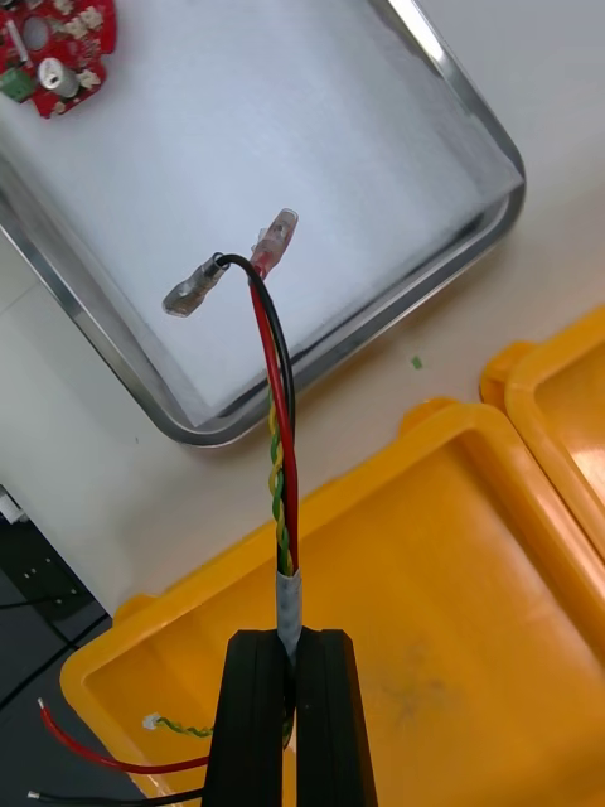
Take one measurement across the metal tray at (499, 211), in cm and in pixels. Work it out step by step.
Physical size: about 25.7 cm
Edges: (62, 307), (434, 28)
Size in pixels = sqrt((434 - 62)^2 + (307 - 28)^2) = 465 px
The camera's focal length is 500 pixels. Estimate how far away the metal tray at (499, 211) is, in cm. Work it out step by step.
Depth = focal length * physical size / size in pixels = 500 * 25.7 / 465 = 27.6 cm
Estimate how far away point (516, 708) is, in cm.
34.8
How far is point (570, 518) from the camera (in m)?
0.26
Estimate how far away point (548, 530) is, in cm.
26.2
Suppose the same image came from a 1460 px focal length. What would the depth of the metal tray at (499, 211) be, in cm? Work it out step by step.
Depth = focal length * physical size / size in pixels = 1460 * 25.7 / 465 = 80.7 cm
